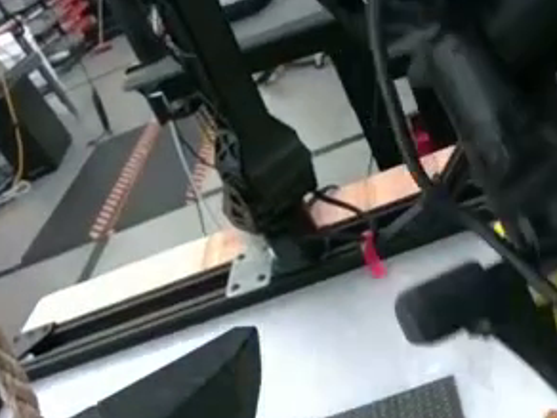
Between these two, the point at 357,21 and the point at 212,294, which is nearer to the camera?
the point at 357,21

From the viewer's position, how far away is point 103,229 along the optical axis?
317.9 centimetres

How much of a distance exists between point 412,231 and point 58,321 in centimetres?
43.9

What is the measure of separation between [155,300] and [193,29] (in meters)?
0.328

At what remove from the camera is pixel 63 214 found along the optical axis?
3583 mm

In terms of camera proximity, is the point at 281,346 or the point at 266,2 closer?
the point at 281,346

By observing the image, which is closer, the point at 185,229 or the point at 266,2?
the point at 266,2

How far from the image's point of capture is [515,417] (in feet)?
1.284

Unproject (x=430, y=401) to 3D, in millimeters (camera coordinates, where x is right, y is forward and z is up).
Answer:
(111, 436, -142)

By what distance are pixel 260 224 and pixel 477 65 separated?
376mm

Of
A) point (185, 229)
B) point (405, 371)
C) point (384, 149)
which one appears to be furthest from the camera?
point (185, 229)

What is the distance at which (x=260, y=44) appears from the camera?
0.936m

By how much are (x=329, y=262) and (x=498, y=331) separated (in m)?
0.357

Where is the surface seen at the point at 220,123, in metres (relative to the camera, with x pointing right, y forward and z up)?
(-0.048, 0.566, 0.075)

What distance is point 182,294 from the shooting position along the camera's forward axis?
0.715 meters

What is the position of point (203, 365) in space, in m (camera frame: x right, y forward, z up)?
(-0.010, 0.090, -0.022)

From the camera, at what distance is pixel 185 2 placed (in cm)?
50.7

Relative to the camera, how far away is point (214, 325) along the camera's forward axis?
25.53 inches

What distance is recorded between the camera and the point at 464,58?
27.0cm

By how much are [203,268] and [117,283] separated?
0.134 meters

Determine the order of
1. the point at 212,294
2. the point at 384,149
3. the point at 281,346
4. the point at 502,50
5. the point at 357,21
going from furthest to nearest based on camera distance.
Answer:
the point at 384,149
the point at 212,294
the point at 281,346
the point at 357,21
the point at 502,50

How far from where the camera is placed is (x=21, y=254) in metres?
3.377

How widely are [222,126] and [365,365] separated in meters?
0.243
